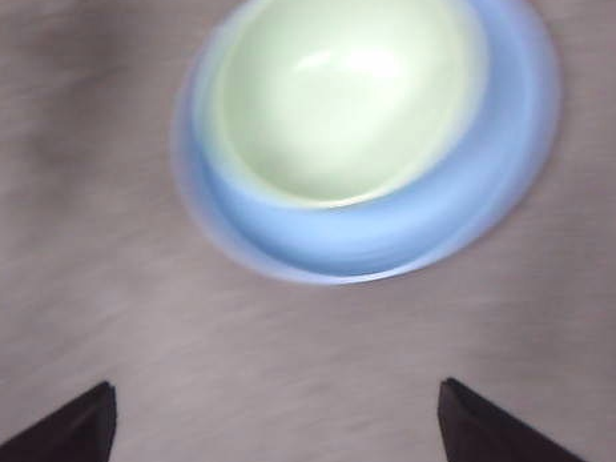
the plate at (373, 238) depth from viewpoint = 0.343 metres
extra camera distance point (176, 184) compared to point (361, 376) = 0.054 metres
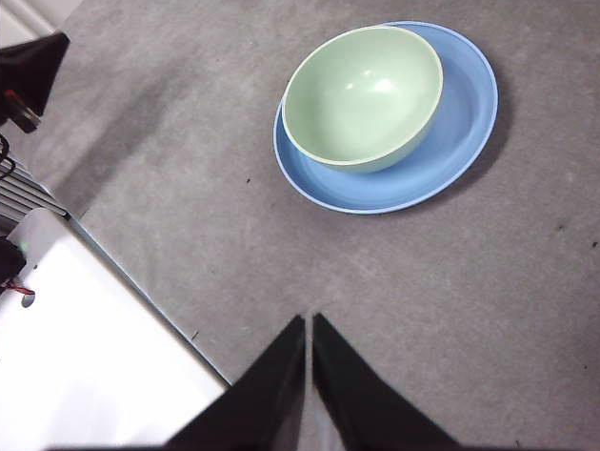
the white base plate at (80, 351) depth from viewpoint = 0.433 metres
